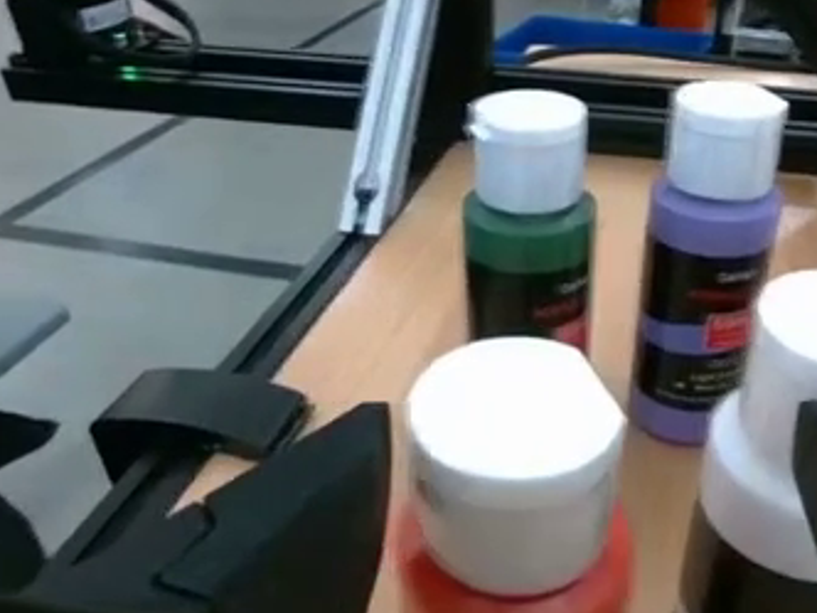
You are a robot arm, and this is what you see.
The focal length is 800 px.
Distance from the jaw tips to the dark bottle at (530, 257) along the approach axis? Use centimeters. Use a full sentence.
Along where the gripper points, the separation between its tips and the dark bottle at (530, 257) is 8.7 centimeters.
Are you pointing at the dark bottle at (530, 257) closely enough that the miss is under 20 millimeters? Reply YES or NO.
YES.
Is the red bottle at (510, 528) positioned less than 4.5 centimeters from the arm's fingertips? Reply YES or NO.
YES.
